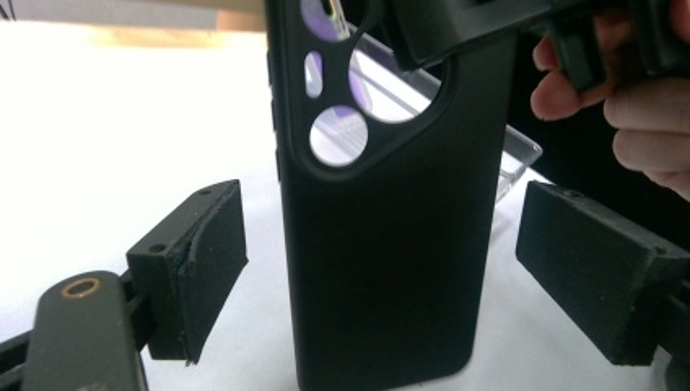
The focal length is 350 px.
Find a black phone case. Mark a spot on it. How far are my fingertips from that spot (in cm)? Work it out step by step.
Where the fingertips would meet: at (376, 201), depth: about 11.2 cm
Black phone case: at (386, 215), depth: about 11.6 cm
Forward = object depth - fingertip depth = 11.6 - 11.2 = 0.4 cm
Right of the fingertips: about 0.4 cm
Down from the fingertips: about 0.5 cm
Distance = sqrt(forward^2 + right^2 + down^2) = sqrt(0.4^2 + 0.4^2 + 0.5^2) = 0.8 cm
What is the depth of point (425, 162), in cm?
11.2
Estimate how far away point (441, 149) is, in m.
0.112
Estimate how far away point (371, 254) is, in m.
0.119
